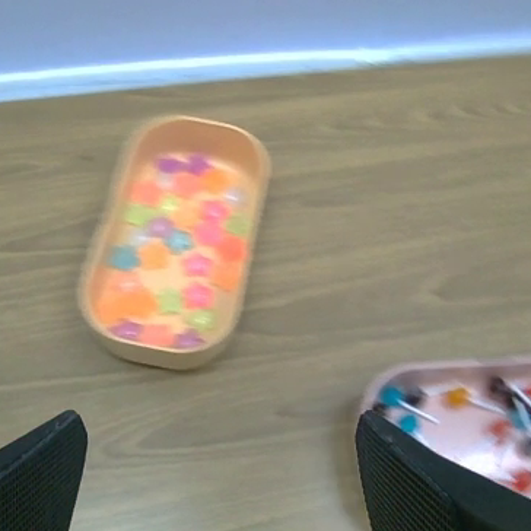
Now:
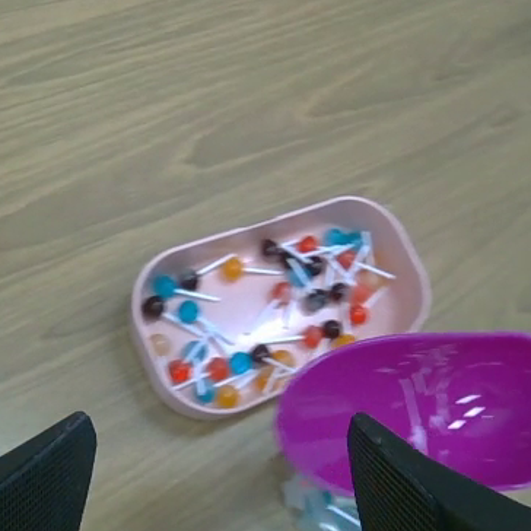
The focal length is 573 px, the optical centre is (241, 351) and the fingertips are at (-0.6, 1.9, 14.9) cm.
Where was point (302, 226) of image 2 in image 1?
out of view
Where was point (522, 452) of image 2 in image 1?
out of view
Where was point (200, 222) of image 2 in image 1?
[435, 348]
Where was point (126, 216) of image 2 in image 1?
[370, 328]
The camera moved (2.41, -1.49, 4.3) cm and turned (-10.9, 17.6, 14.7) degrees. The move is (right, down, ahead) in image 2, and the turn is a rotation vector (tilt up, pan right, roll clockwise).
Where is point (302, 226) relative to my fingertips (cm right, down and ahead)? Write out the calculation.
Same point in image 1: out of view, so can't triangulate
Estimated depth: about 38.7 cm
Right of the camera = (x - centre x) * depth / focal length = (302 - 241) * 38.7 / 573 = 4.1 cm
Down from the camera = (y - centre y) * depth / focal length = (226 - 351) * 38.7 / 573 = -8.4 cm
From the fingertips = (right, down, depth) - fingertips = (4.1, -8.4, 38.7) - (-0.6, 1.9, 14.9) = (4.7, -10.3, 23.8) cm
Between the fingers? no
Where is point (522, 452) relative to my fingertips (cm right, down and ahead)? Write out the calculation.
Same point in image 1: out of view, so can't triangulate
Estimated depth: about 21.8 cm
Right of the camera = (x - centre x) * depth / focal length = (522 - 241) * 21.8 / 573 = 10.7 cm
Down from the camera = (y - centre y) * depth / focal length = (452 - 351) * 21.8 / 573 = 3.8 cm
From the fingertips = (right, down, depth) - fingertips = (10.7, 3.8, 21.8) - (-0.6, 1.9, 14.9) = (11.3, 1.9, 6.9) cm
Between the fingers? no
